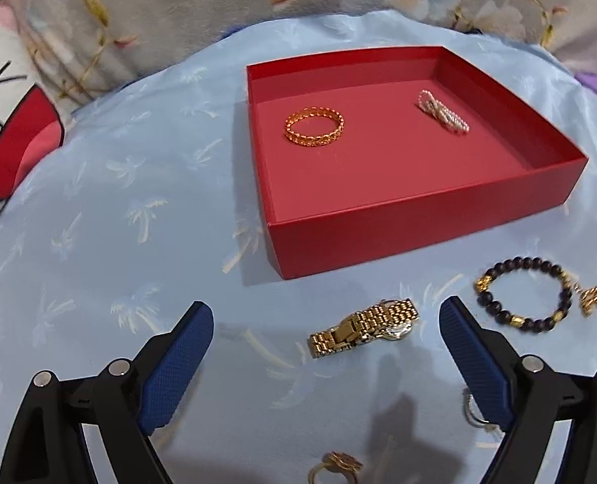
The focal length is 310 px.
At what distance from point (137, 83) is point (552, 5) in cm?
77.1

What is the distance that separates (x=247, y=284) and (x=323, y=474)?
11.4 centimetres

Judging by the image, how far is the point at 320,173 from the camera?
24.0 cm

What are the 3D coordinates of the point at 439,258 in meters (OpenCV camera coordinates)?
(0.087, 0.011, 0.179)

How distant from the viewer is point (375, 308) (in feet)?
0.50

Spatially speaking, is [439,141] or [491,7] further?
[491,7]

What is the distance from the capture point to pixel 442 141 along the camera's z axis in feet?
0.83

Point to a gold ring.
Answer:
(315,127)

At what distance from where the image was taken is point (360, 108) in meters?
0.30

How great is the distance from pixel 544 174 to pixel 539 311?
8.9cm

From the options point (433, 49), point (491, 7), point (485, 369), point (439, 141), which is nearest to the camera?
point (485, 369)

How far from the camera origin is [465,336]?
0.09 m

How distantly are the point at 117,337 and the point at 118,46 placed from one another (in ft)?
1.43

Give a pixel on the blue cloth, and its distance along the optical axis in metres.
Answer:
(121, 239), 0.218 metres

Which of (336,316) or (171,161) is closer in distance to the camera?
(336,316)

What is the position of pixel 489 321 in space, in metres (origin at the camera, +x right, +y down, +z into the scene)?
(0.105, 0.047, 0.146)

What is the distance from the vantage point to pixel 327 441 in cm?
12.1

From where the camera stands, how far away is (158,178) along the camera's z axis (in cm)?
26.0

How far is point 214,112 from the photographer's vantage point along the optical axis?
1.053 ft
